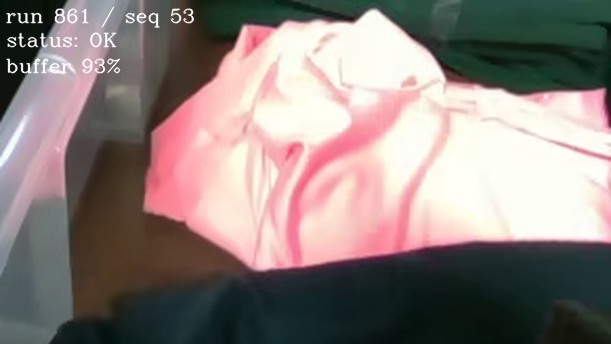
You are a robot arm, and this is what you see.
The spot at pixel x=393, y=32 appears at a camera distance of 31.9 cm.
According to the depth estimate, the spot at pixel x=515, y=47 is 33.4 cm from the camera.
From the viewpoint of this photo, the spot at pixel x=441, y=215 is 25.9 cm away.
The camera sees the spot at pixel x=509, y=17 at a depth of 34.0 cm.
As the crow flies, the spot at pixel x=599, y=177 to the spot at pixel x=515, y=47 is 8.3 cm.
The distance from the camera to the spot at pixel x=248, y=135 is 27.5 cm.
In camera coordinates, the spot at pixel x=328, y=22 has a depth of 33.7 cm.
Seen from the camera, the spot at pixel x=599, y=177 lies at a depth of 27.9 cm.
